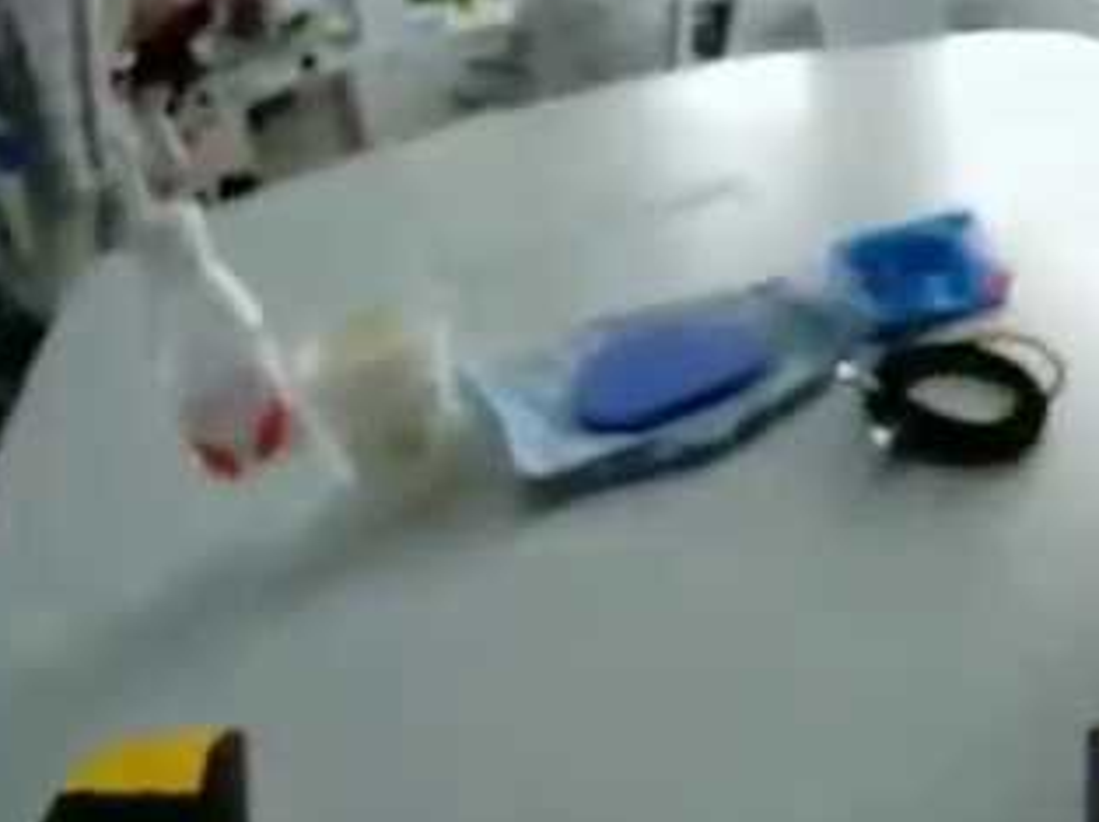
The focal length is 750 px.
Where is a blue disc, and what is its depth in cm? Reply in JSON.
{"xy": [663, 372], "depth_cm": 40.7}
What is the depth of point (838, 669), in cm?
26.0
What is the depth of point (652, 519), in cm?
33.6
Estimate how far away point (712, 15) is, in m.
2.327
